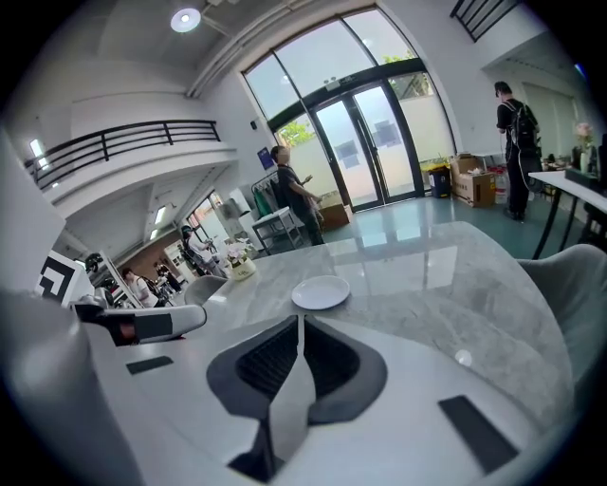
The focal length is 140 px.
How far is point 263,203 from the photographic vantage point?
3025 millimetres

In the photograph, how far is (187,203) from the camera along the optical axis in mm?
4212

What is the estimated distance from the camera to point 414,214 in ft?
6.440

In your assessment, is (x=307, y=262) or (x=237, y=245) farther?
(x=237, y=245)

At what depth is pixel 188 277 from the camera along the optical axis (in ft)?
15.591

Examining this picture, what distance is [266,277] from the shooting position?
0.620 meters

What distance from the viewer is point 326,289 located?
15.87 inches

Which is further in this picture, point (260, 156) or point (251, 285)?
point (260, 156)

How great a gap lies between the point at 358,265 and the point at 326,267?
11.3cm

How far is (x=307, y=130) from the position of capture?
2.557m

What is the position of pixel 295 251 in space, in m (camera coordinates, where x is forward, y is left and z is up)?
(0.752, 0.044, -0.030)

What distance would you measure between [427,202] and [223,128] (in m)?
4.789

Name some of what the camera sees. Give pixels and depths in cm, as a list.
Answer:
- plate [321, 292]: 40.1 cm

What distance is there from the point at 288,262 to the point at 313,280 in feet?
0.771

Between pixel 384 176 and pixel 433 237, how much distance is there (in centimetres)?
282.6

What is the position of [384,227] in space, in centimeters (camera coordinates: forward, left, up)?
(205.7, -126.2, 28.4)

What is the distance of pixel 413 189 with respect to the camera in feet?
7.899

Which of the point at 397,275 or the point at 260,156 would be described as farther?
the point at 260,156
